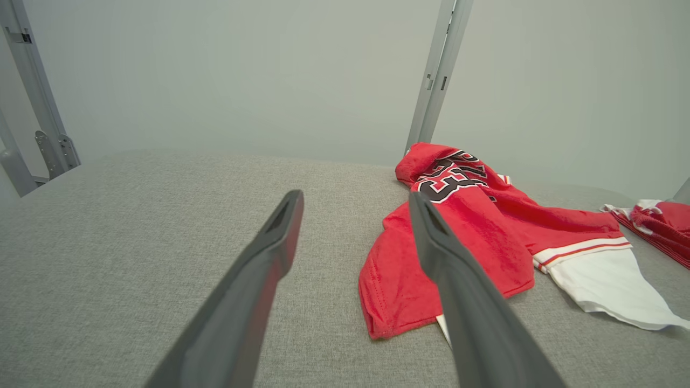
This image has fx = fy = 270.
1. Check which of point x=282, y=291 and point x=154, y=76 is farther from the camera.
Point x=154, y=76.
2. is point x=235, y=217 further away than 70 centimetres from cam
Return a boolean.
False
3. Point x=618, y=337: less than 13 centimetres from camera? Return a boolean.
False
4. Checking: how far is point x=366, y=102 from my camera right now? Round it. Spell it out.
Seventy-one centimetres.
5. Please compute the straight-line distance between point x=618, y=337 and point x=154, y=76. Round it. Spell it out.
Ninety-four centimetres.
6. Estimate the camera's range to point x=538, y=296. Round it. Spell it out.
Twenty-five centimetres.
